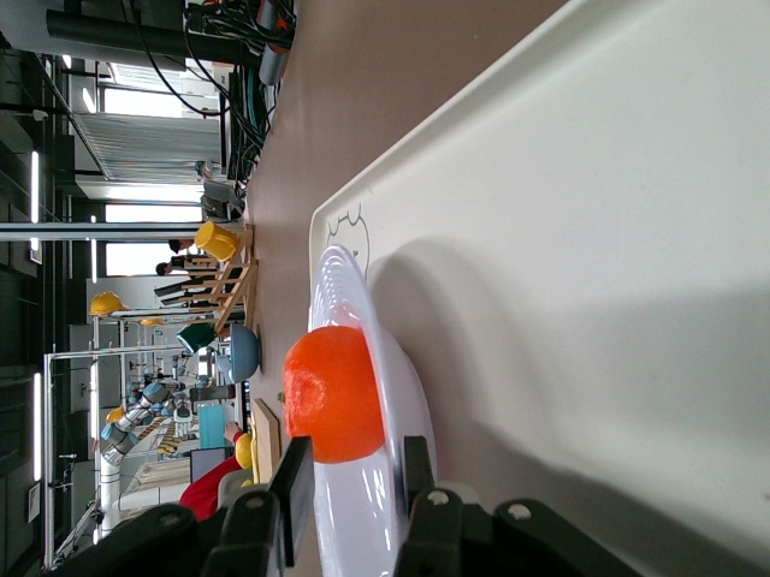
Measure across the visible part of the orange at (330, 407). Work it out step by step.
Actual span: about 6.4 cm
Endpoints: (319, 329), (339, 462)
Span in pixels = sqrt((339 - 319)^2 + (462 - 329)^2) = 134 px
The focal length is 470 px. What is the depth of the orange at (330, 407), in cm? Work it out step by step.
Distance from the camera = focal length * actual span / span in pixels = 470 * 6.4 / 134 = 22.4 cm
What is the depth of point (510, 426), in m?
0.17
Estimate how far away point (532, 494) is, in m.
0.16
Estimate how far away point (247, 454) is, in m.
1.12
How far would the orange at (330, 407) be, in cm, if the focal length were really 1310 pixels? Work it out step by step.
Distance from the camera = focal length * actual span / span in pixels = 1310 * 6.4 / 134 = 62.6 cm
